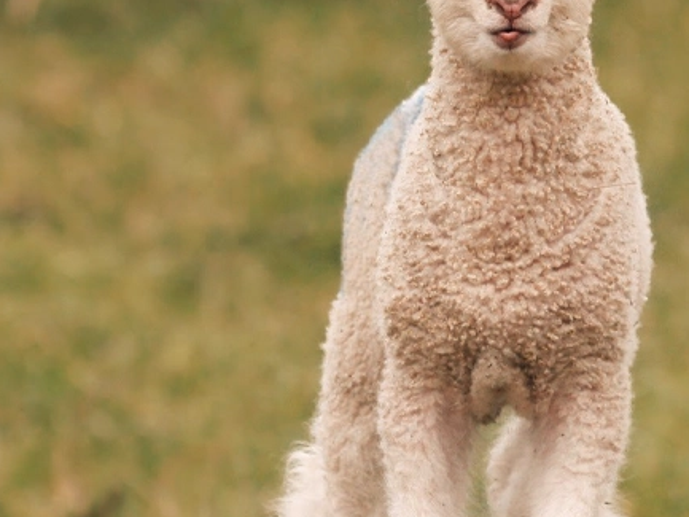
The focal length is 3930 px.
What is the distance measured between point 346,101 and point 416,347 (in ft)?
46.3

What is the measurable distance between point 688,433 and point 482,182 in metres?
8.70

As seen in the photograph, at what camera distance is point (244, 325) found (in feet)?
56.0

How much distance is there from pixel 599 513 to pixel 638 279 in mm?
372

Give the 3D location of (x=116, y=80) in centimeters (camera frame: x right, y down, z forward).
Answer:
(-125, -98, 2149)

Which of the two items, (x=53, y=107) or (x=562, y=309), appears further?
(x=53, y=107)

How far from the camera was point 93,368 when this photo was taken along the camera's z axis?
1616cm

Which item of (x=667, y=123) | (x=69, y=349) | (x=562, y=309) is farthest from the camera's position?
(x=667, y=123)

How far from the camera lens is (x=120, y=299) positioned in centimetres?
1727

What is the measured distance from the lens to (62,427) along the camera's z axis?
598 inches

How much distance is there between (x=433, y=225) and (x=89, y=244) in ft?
40.6

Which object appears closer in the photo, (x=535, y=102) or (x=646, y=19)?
(x=535, y=102)

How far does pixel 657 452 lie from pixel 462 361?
8327 mm

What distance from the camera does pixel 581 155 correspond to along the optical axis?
6.10 m

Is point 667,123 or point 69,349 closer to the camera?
point 69,349

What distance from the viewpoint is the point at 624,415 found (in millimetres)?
6118

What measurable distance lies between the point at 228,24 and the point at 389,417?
16.2 m

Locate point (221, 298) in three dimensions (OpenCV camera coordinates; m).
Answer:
(-0.55, 0.18, 17.50)

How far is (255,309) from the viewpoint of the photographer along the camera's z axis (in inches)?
681

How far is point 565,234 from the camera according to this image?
6009 mm

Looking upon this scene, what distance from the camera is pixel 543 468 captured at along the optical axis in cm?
620

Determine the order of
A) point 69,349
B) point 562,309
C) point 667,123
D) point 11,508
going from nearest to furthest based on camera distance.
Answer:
point 562,309 < point 11,508 < point 69,349 < point 667,123

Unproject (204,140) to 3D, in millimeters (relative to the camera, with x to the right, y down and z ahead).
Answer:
(-712, -599, 19988)
